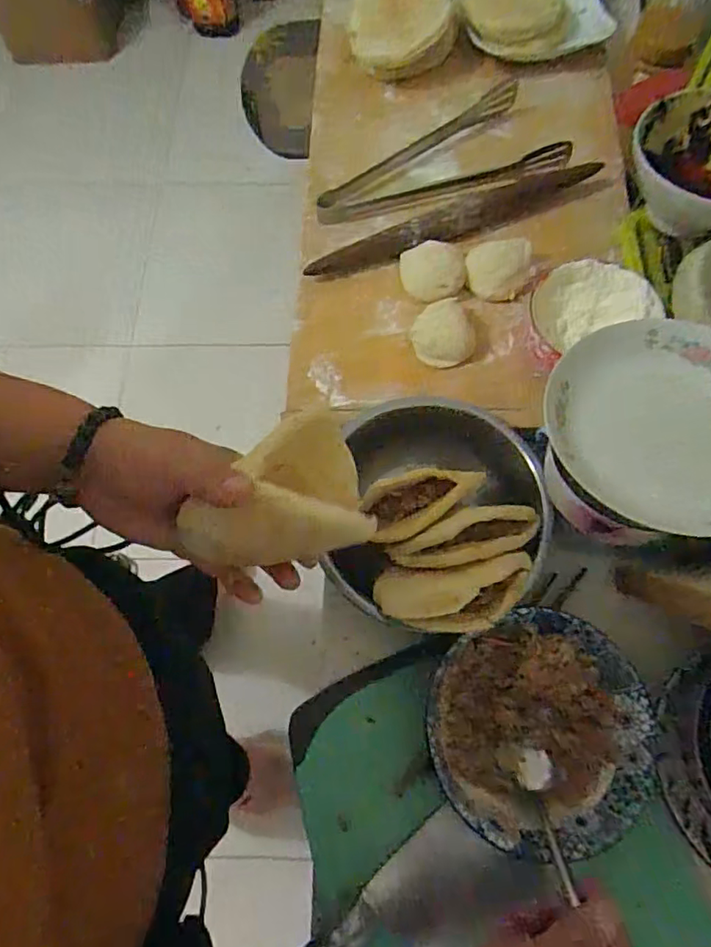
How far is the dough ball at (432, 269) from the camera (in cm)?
58.9
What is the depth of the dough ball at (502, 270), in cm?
59.1
